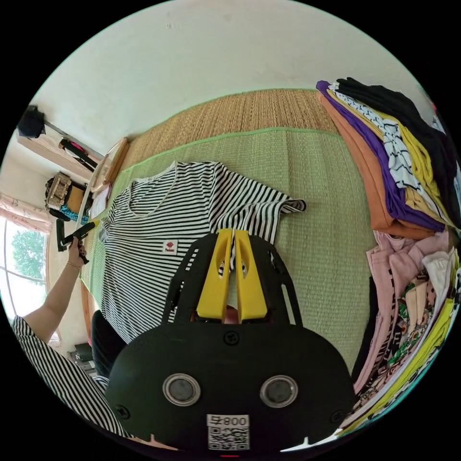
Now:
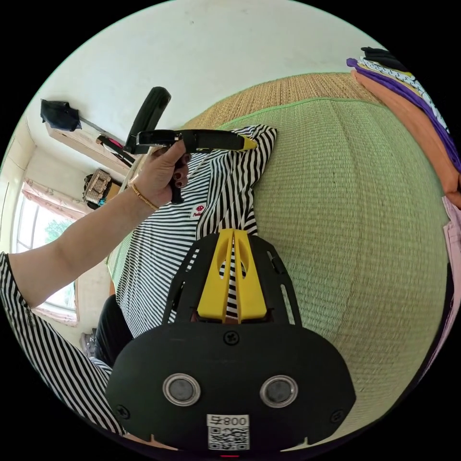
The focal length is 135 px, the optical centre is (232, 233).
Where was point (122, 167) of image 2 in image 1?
[82, 169]
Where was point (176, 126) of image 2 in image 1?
[139, 130]
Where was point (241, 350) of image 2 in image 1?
on the gripper
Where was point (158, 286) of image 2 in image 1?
[144, 295]
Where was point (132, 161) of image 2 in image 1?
[94, 165]
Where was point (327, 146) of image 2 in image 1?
[271, 183]
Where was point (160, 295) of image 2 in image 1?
[148, 301]
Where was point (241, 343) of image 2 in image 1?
on the gripper
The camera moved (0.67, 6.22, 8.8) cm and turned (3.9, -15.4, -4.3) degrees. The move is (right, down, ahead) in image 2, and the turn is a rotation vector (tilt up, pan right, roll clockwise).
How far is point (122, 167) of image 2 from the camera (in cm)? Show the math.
In image 1: (82, 169)
Lens distortion: too large to triangulate
Depth by eye ≈ 160.9 cm
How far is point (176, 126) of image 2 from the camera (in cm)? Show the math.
In image 1: (139, 130)
Lens distortion: too large to triangulate
Depth by eye ≈ 70.9 cm
